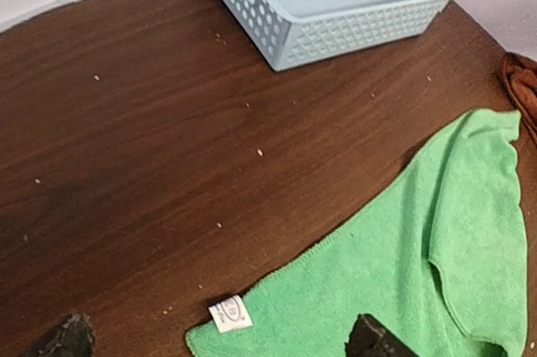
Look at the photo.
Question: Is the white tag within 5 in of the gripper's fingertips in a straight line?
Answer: No.

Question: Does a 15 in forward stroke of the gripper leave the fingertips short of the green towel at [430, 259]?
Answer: No.

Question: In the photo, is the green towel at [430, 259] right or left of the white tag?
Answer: right

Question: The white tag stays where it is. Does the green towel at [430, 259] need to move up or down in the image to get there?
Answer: down

